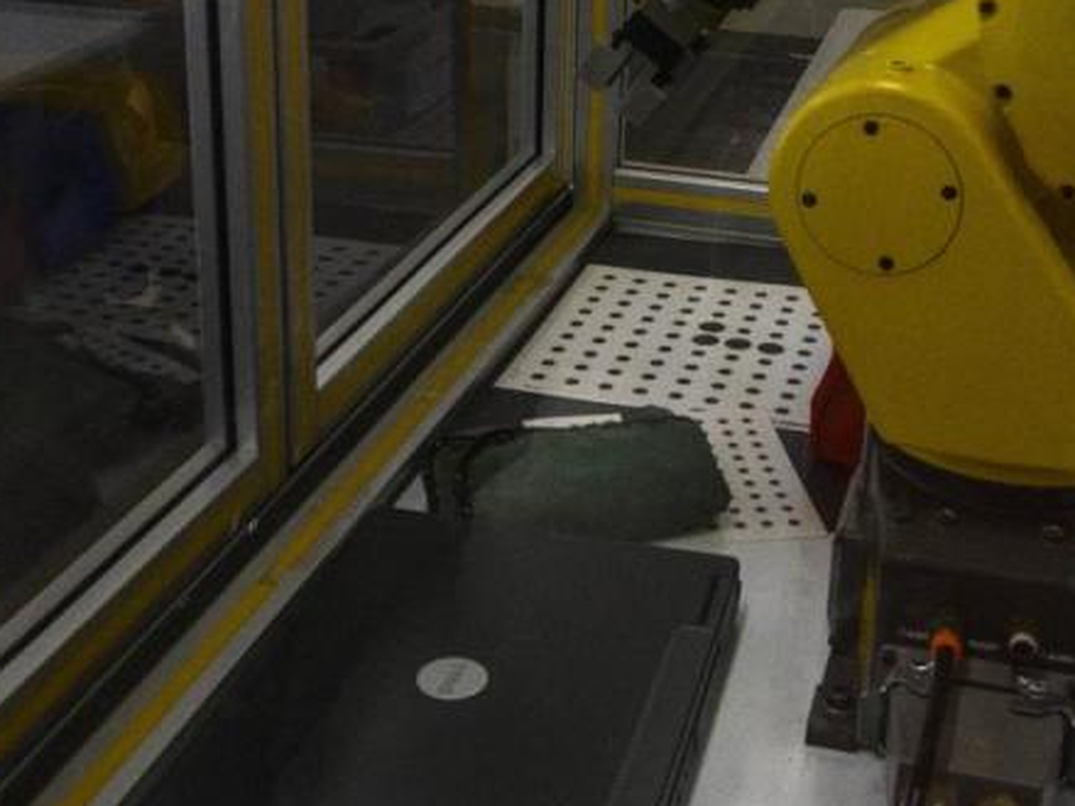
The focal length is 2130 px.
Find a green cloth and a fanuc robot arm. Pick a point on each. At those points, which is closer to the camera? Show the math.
Green cloth: pixel (584, 476), depth ≈ 154.5 cm
Fanuc robot arm: pixel (1051, 94), depth ≈ 123.0 cm
Depths: 123.0 < 154.5
Closer to the camera: fanuc robot arm
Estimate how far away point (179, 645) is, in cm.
138.9
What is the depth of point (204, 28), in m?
1.425
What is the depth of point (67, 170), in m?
1.610
